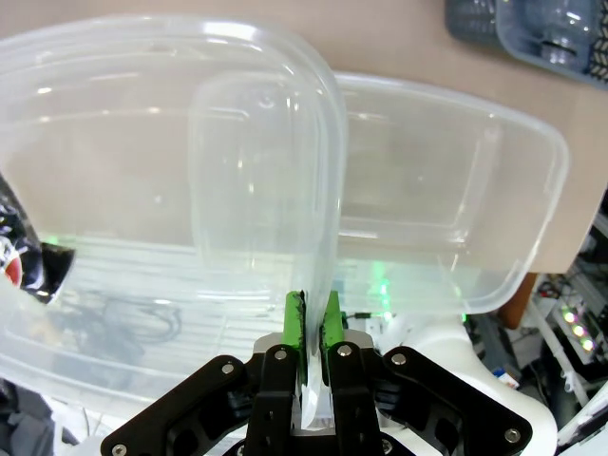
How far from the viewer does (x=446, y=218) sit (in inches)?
15.25

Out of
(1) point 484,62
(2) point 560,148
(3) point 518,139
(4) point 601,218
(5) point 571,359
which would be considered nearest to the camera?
(2) point 560,148

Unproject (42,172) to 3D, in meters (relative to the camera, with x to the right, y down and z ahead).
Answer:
(-0.340, -0.081, 0.351)

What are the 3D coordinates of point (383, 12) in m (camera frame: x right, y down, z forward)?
(0.074, -0.209, 0.272)

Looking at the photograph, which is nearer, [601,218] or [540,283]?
[601,218]

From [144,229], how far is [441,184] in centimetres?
35.5

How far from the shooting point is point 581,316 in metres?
1.520

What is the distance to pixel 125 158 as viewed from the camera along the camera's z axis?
34.7cm

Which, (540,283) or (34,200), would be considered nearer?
(34,200)

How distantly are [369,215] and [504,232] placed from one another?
0.188 m

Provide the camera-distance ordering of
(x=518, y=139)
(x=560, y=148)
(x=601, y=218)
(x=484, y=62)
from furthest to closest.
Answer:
(x=601, y=218) → (x=518, y=139) → (x=484, y=62) → (x=560, y=148)

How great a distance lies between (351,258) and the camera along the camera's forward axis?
1.376 feet

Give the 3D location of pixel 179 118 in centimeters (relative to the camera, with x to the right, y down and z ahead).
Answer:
(-12.8, -11.9, 32.3)

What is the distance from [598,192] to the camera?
362 mm

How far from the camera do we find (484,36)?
0.205 metres

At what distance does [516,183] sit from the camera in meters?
0.361

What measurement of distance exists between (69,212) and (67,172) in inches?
2.30

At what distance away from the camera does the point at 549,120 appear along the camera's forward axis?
0.317 metres

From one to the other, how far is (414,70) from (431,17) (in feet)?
0.194

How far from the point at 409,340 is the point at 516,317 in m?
1.477

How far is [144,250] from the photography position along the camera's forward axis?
40.2 centimetres

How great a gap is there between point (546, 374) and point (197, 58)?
2.496 metres
